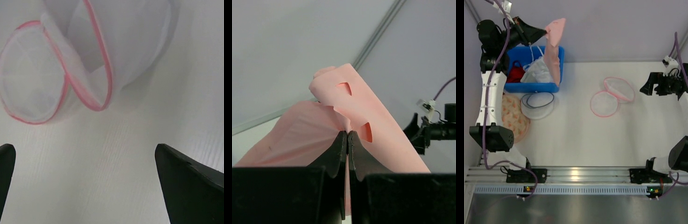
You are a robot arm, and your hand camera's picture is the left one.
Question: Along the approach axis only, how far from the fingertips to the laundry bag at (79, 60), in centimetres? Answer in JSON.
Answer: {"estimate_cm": 17.2}

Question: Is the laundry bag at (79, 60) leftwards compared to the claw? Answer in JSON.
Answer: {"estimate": true}

